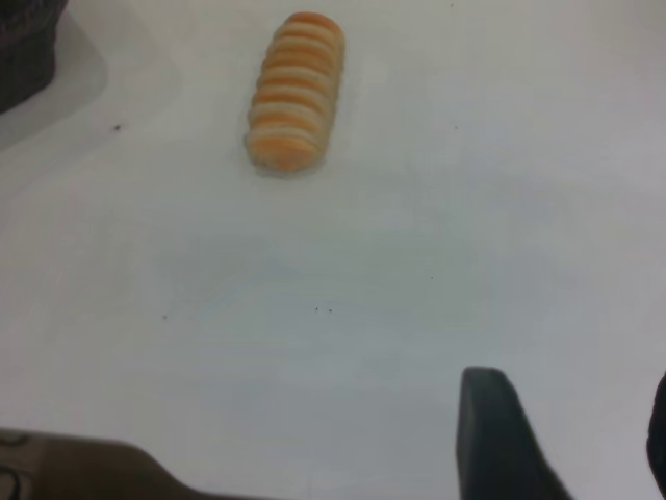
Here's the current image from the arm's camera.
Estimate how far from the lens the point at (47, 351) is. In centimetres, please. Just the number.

42.8

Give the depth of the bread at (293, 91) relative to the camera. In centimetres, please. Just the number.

47.6

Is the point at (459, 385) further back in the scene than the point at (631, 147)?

No.

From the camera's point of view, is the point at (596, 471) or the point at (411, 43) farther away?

point at (411, 43)

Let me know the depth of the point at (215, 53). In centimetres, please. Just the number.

54.6

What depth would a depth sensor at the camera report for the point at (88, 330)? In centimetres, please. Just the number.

43.5

